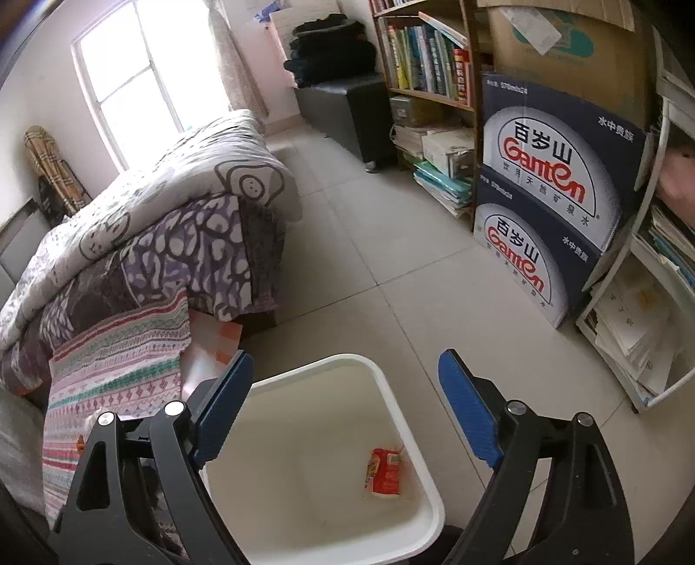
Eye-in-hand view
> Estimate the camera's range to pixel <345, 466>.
390 millimeters.
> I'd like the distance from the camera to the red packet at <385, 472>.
358 millimeters.
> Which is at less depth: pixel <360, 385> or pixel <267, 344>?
Pixel <360, 385>.
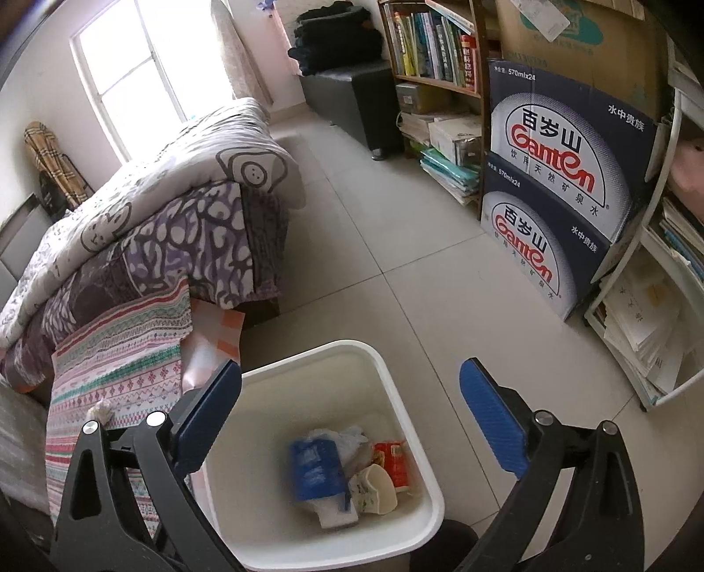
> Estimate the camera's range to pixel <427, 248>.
691 millimeters.
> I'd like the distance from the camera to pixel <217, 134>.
502 millimeters.
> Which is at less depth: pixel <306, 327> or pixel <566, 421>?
Pixel <566, 421>.
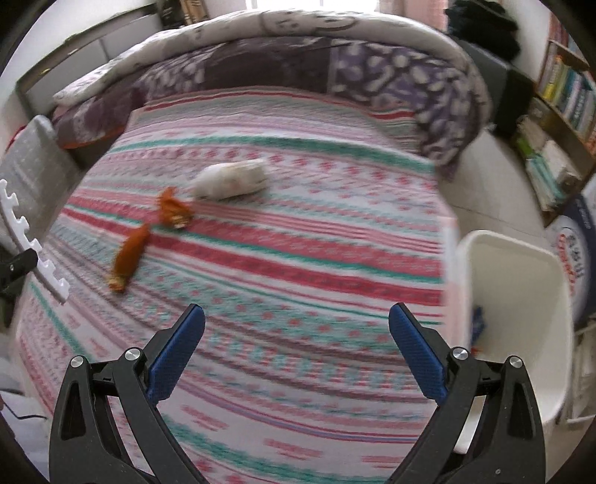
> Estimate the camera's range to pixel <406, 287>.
169 millimeters.
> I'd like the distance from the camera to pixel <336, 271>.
182 millimeters.
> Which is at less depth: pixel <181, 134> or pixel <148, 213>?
Pixel <148, 213>.
